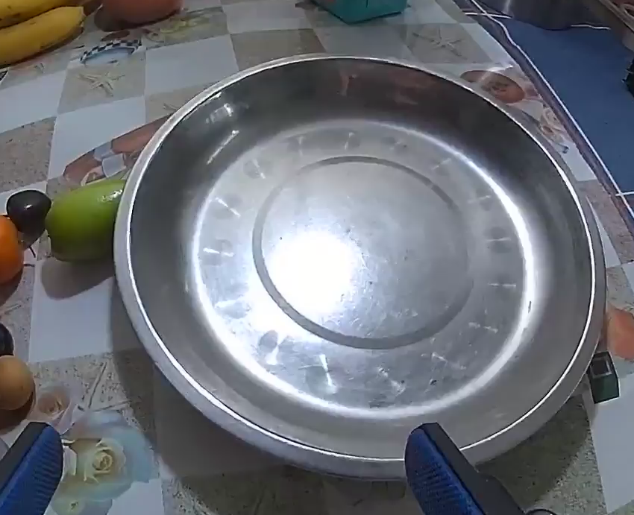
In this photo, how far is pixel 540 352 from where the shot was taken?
190 millimetres

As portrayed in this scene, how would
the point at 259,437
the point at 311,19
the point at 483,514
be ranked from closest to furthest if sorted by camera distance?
the point at 483,514
the point at 259,437
the point at 311,19

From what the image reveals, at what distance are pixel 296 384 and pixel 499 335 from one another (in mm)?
100

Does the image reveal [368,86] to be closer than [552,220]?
No

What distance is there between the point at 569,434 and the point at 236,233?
0.193m

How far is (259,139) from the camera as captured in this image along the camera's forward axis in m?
0.259

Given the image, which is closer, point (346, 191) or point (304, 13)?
point (346, 191)

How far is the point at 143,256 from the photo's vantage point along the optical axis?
19.2 cm

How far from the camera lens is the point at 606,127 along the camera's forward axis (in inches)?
11.86

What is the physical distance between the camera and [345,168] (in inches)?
10.09

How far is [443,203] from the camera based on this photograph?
0.246 meters

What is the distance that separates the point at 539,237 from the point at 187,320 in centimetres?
18.6

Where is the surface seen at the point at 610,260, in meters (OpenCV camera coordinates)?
(0.177, -0.003, 0.233)

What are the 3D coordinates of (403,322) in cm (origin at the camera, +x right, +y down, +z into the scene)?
(4.1, 2.9, 20.9)

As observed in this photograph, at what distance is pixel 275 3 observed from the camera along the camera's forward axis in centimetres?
36.2

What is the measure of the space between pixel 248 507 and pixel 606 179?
0.973 ft

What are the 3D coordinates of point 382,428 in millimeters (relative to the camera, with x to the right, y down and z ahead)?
(28, 68, 177)

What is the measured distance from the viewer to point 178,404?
0.183 m

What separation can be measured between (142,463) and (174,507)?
2.4 centimetres

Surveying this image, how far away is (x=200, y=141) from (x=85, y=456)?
6.73 inches

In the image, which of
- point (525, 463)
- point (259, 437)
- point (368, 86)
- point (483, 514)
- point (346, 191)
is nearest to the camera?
point (483, 514)

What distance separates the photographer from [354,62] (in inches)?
10.33

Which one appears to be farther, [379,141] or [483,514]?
[379,141]
